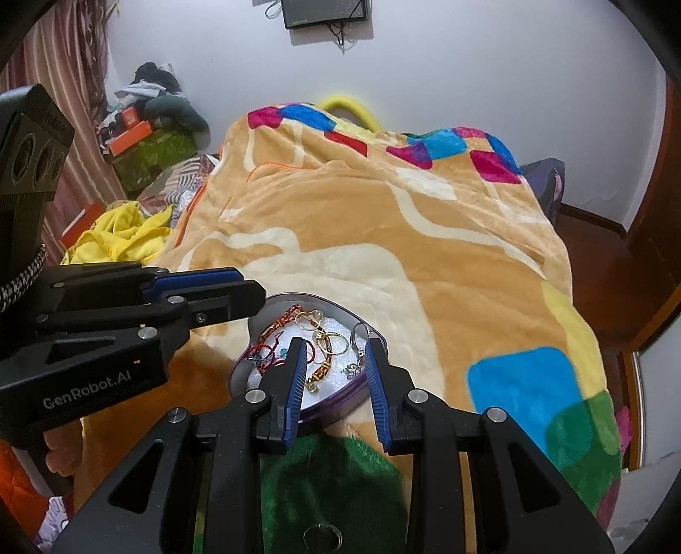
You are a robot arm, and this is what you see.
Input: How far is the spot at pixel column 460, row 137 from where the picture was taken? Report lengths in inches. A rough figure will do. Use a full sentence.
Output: Looking through the camera, the spot at pixel column 460, row 137 is about 21 inches away.
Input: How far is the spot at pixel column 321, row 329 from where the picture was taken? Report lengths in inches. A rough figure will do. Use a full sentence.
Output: Looking through the camera, the spot at pixel column 321, row 329 is about 7 inches away.
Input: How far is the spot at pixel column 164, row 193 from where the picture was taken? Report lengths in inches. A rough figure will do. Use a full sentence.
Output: Looking through the camera, the spot at pixel column 164, row 193 is about 34 inches away.
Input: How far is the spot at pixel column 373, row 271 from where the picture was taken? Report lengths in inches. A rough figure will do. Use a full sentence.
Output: Looking through the camera, the spot at pixel column 373, row 271 is about 9 inches away.
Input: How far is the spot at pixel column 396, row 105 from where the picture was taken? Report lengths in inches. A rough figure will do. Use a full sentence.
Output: Looking through the camera, the spot at pixel column 396, row 105 is about 43 inches away.
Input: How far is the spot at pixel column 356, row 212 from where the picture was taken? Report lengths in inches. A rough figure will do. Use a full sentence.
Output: Looking through the camera, the spot at pixel column 356, row 212 is about 11 inches away.
